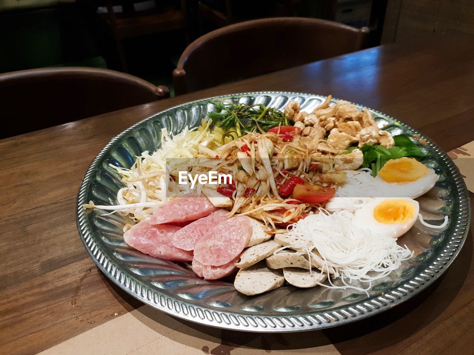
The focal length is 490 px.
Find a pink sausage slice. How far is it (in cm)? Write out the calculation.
Position in the image: (183, 209)
Opposite edges: (150, 217), (210, 202)
Size in the image = sqrt((210 - 150)**2 + (217 - 202)**2) = 62 px
Physical size ~ 6.0 cm
Distance from the camera = focal length * physical size / size in the image = 490 * 6.0 / 62 = 47.4 cm
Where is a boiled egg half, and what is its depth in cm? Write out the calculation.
Position in the image: (387, 216)
Opposite edges: (352, 220), (418, 212)
Size in the image = sqrt((418 - 352)**2 + (220 - 212)**2) = 66 px
Physical size ~ 6.2 cm
Distance from the camera = focal length * physical size / size in the image = 490 * 6.2 / 66 = 46.0 cm
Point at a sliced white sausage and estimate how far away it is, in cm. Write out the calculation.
Position in the image: (257, 280)
Opposite edges: (233, 282), (284, 277)
Size in the image = sqrt((284 - 233)**2 + (282 - 277)**2) = 51 px
Physical size ~ 4.2 cm
Distance from the camera = focal length * physical size / size in the image = 490 * 4.2 / 51 = 40.4 cm
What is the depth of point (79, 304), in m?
0.403
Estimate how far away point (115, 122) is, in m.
0.633
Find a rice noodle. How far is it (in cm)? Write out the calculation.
Position in the image: (347, 249)
Opposite edges: (292, 227), (397, 268)
Size in the image = sqrt((397 - 292)**2 + (268 - 227)**2) = 113 px
Physical size ~ 9.7 cm
Distance from the camera = focal length * physical size / size in the image = 490 * 9.7 / 113 = 42.1 cm
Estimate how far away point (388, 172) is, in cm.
49.4
